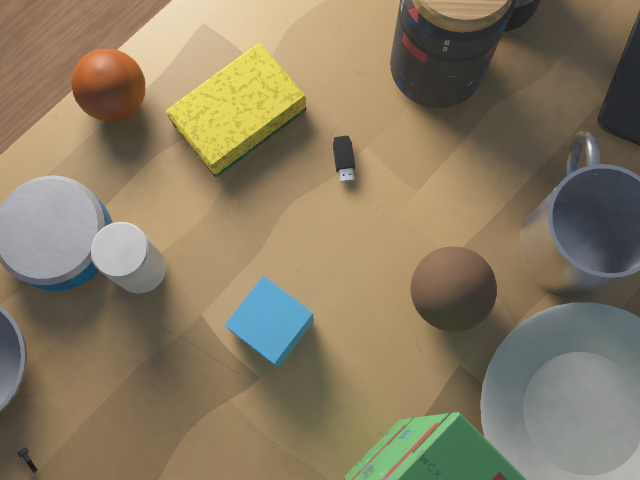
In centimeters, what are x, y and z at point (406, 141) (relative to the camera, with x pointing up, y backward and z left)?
(8.0, -64.6, -7.0)

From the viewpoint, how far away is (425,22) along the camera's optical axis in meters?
0.535

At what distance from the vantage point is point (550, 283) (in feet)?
1.950

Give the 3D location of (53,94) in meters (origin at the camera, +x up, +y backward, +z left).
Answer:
(0.253, -1.387, 0.464)

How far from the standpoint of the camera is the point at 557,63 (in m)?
0.660

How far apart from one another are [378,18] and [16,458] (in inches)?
17.74

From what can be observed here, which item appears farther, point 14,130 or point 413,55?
point 14,130

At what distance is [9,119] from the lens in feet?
4.519

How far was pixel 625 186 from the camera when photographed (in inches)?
22.23

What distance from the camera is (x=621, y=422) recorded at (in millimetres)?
589

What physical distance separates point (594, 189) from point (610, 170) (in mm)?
43

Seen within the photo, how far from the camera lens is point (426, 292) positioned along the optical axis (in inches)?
22.21

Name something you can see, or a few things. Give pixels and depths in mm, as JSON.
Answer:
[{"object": "mug", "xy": [584, 227], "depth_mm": 624}, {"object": "ball", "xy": [453, 289], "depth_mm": 555}]

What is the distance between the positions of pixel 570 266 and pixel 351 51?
0.259 meters

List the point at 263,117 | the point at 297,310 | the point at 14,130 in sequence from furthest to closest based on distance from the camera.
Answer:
the point at 14,130 > the point at 263,117 > the point at 297,310

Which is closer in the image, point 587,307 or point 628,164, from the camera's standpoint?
point 587,307

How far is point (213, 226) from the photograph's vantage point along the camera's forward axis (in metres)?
0.631

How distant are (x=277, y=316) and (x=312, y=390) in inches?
2.81
